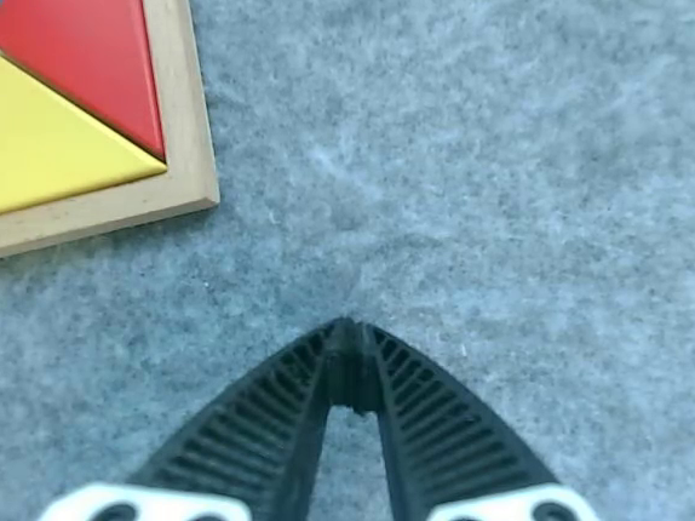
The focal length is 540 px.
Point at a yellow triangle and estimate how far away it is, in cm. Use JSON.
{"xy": [51, 152], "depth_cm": 14.2}
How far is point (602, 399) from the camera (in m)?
0.126
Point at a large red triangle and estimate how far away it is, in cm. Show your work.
Pixel: (67, 23)
Edge pixels: (14, 61), (146, 42)
Size in the image = √((146 - 14)² + (61 - 42)²) = 133 px
Physical size ≈ 3.8 cm
Distance = focal length × physical size / size in the image = 540 × 3.8 / 133 = 15.4 cm
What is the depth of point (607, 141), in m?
0.134
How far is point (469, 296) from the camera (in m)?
0.133
